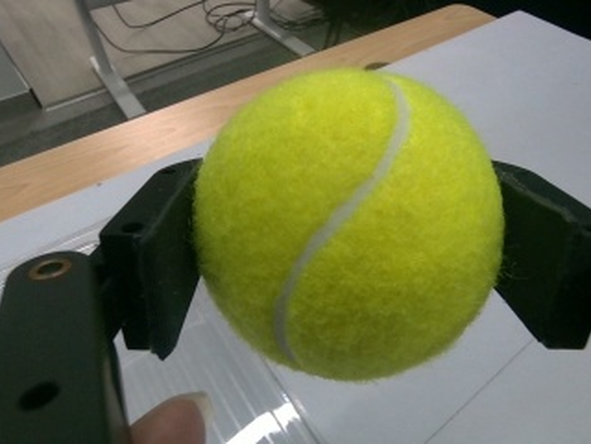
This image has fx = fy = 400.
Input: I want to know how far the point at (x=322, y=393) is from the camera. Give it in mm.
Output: 227 millimetres
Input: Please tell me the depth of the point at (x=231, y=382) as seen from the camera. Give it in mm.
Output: 232 millimetres
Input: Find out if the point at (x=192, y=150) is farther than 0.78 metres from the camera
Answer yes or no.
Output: no
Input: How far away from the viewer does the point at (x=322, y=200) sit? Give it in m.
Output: 0.074 metres
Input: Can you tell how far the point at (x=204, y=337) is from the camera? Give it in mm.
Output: 249 millimetres
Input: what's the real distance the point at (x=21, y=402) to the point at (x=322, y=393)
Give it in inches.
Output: 7.8 inches
